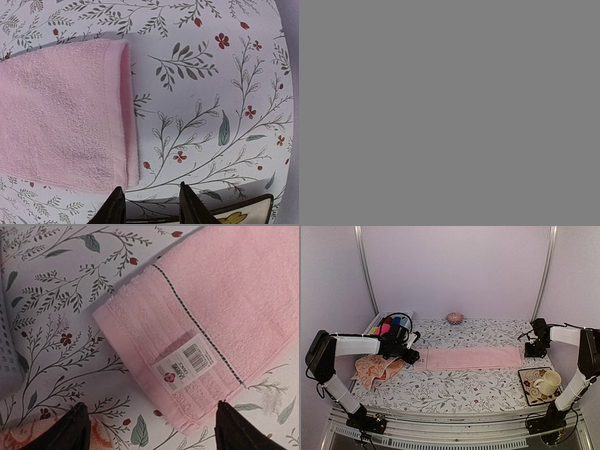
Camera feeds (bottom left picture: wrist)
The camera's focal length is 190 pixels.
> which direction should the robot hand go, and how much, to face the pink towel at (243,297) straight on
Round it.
right by 9 centimeters; up by 3 centimeters
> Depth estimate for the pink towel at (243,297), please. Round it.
~17 centimeters
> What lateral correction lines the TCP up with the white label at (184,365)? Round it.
right by 3 centimeters
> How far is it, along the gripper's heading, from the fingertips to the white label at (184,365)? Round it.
~6 centimeters
